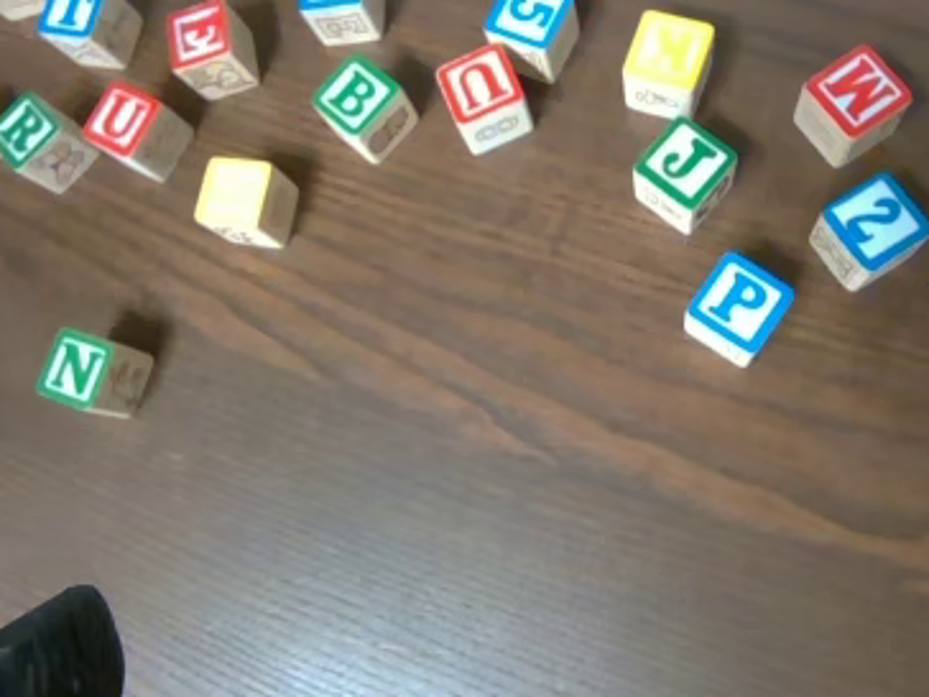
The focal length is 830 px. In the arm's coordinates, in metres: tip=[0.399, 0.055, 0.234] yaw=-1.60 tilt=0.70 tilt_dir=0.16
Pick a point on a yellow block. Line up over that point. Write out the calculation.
Yellow block: pixel (667, 59)
Going straight down, the gripper lands at: (612, 578)
Gap right in the image ≈ 0.029 m
Gap up in the image ≈ 0.202 m
Image right, in the arm's axes = (cos(yaw), sin(yaw)) = (cos(-1.60), sin(-1.60)) = (-0.029, -1.000)
Image up, in the arm's axes = (-sin(yaw), cos(yaw)) = (1.000, -0.029)
Move = gap right × image right + gap up × image up = 0.029 × (-0.029, -1.000) + 0.202 × (1.000, -0.029) = (0.201, -0.035) m
New position = tip + move = (0.399, 0.055) + (0.201, -0.035) = (0.600, 0.020) m
Distance to move = √(0.201² + (-0.035)²) = 0.204 m
Lined up to begin with (within 0.02 m)? 0.204 ≥ 0.02, so no
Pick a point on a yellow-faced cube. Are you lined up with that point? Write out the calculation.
Yellow-faced cube: pixel (248, 195)
Going straight down, the gripper lands at: (612, 578)
Gap right in the image ≈ -0.149 m
Gap up in the image ≈ 0.156 m
Image right, in the arm's axes = (cos(yaw), sin(yaw)) = (cos(-1.60), sin(-1.60)) = (-0.029, -1.000)
Image up, in the arm's axes = (-sin(yaw), cos(yaw)) = (1.000, -0.029)
Move = gap right × image right + gap up × image up = -0.149 × (-0.029, -1.000) + 0.156 × (1.000, -0.029) = (0.160, 0.144) m
New position = tip + move = (0.399, 0.055) + (0.160, 0.144) = (0.559, 0.199) m
Distance to move = √(0.160² + 0.144²) = 0.215 m
Lined up (within 0.02 m)? 0.215 ≥ 0.02, so no
